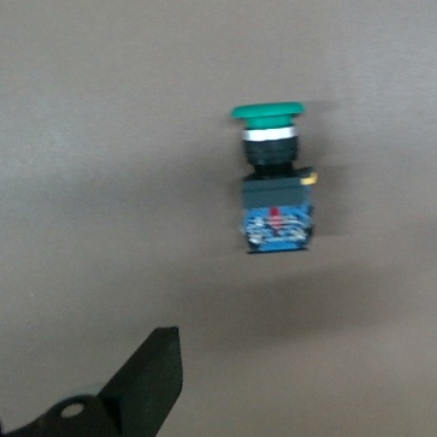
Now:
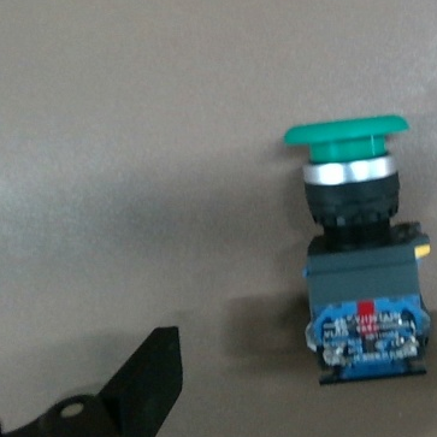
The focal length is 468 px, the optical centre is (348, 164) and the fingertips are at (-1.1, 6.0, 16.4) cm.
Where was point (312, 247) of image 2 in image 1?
[246, 177]
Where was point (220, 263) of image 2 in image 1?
[193, 187]
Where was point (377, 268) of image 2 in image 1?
[281, 190]
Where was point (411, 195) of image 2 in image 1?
[308, 150]
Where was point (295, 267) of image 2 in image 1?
[239, 191]
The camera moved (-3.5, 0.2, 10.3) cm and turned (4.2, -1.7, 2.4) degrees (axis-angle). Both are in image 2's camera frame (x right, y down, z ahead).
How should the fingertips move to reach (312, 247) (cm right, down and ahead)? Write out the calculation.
Match in image 1: (246, 177)
Lens distortion: small
Corrected for the turn = (246, 177) rotated by (-4.2, 1.7, -2.4) degrees = (261, 215)
Parallax in x = 261 - 312 = -51 px
Pixels from centre = 261 - 348 = -87 px
Depth = (focal length · move right - pixels from centre · move ahead) / parallax = (468 · (-3.5) - (-87) · 10.3) / (-51) = (-1638 - (-896.1)) / (-51) = -741.9 / (-51) = 14.5 cm
Right of the camera = (x - centre x) · depth / focal length = (312 - 348) · 14.5 / 468 = -1.1 cm
Down from the camera = (y - centre y) · depth / focal length = (247 - 164) · 14.5 / 468 = 2.6 cm
Offset = (right, down, depth) - fingertips = (-1.1, 2.6, 14.5) - (-1.1, 6.0, 16.4) = (0.0, -3.4, -1.9) cm
Between the fingers? no
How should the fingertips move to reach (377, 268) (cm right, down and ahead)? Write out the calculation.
Match in image 1: (281, 190)
Lens distortion: small
Corrected for the turn = (281, 190) rotated by (-4.2, 1.7, -2.4) degrees = (297, 227)
Parallax in x = 297 - 377 = -80 px
Pixels from centre = 297 - 348 = -51 px
Depth = (focal length · move right - pixels from centre · move ahead) / parallax = (468 · (-3.5) - (-51) · 10.3) / (-80) = (-1638 - (-525.3)) / (-80) = -1112.7 / (-80) = 13.9 cm
Right of the camera = (x - centre x) · depth / focal length = (377 - 348) · 13.9 / 468 = 0.9 cm
Down from the camera = (y - centre y) · depth / focal length = (268 - 164) · 13.9 / 468 = 3.1 cm
Offset = (right, down, depth) - fingertips = (0.9, 3.1, 13.9) - (-1.1, 6.0, 16.4) = (2.0, -2.9, -2.5) cm
Between the fingers? no
